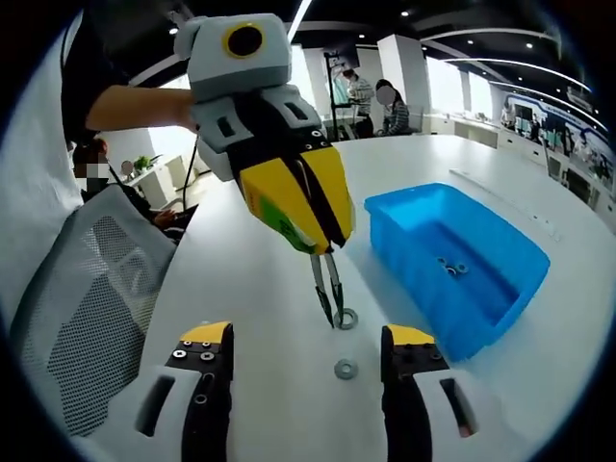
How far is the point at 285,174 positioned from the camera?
0.283 feet

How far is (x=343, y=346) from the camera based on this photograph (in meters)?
0.129

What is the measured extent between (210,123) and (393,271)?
18.7cm

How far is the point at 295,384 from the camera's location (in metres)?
0.110

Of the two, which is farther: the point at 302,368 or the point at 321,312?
the point at 321,312

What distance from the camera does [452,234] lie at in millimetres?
199

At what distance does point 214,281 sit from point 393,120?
231.1 cm

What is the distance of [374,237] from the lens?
19.7cm

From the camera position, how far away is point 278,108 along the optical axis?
11.2 cm

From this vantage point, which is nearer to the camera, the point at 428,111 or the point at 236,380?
the point at 236,380

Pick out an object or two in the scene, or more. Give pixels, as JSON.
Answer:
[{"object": "tweezers", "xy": [334, 287]}]

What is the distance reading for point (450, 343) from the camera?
0.099 meters

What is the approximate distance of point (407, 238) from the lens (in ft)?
0.456

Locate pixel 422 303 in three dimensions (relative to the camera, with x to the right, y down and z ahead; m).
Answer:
(0.088, 0.053, 0.134)

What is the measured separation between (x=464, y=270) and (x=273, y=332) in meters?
0.182

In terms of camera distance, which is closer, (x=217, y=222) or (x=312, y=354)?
(x=312, y=354)

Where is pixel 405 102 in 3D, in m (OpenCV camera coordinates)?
(1.854, -2.562, 2.968)

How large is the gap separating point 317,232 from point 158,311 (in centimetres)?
21.6
